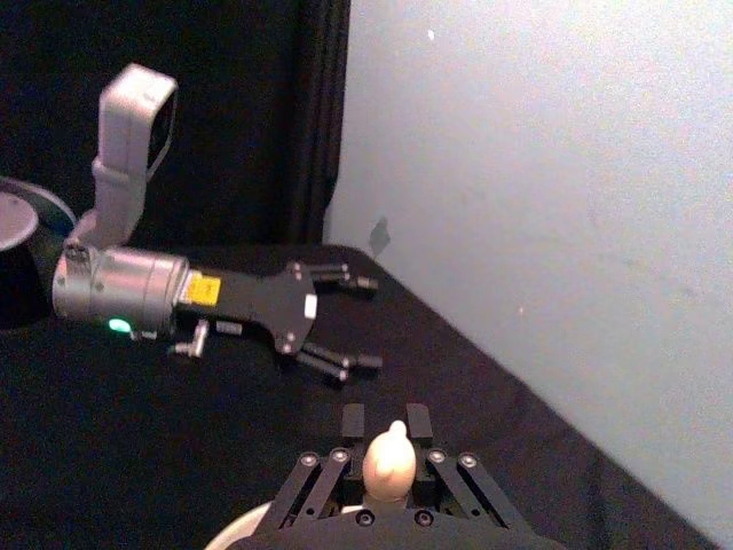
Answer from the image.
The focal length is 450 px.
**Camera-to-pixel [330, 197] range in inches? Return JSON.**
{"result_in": 38.1}

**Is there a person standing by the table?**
no

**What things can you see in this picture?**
robot arm, two grippers, pale rounded object, white rim, black table, black curtain, pale wall

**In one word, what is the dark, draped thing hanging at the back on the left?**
curtain

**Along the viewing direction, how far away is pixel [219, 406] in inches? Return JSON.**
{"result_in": 16.3}

